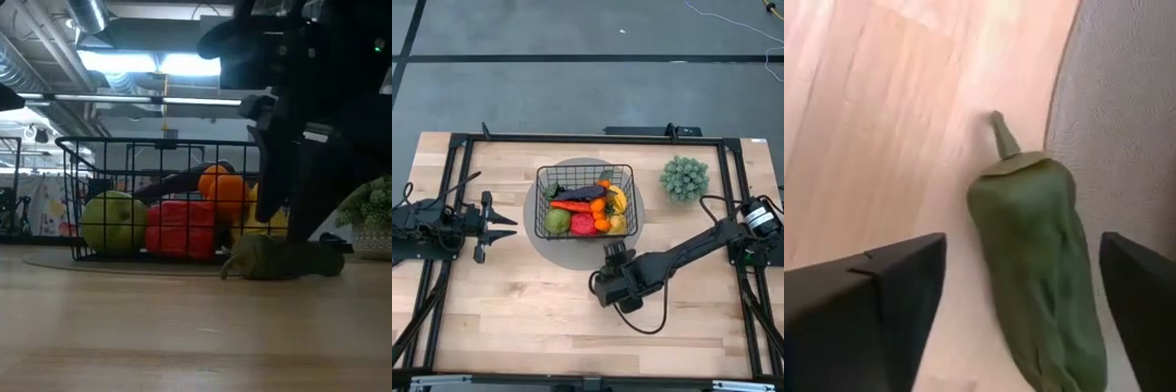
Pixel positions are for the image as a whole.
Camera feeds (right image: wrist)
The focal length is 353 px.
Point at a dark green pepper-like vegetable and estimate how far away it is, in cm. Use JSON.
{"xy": [1041, 264], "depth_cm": 12.3}
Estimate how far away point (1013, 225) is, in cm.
11.8
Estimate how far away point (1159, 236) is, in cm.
17.4
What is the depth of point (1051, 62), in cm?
13.9
